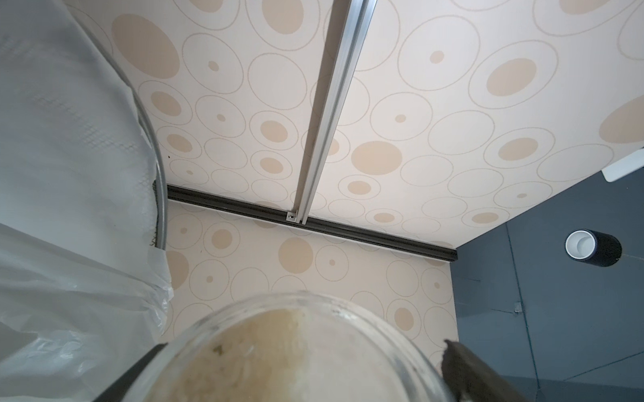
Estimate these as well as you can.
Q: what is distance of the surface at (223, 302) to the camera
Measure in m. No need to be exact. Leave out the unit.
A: 0.70
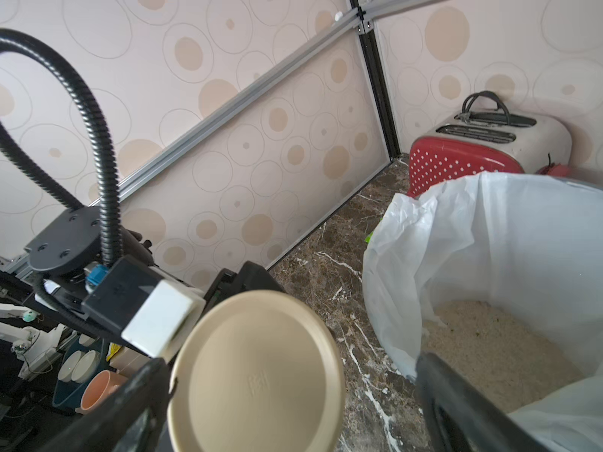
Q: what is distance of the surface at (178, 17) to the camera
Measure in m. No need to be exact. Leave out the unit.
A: 0.51
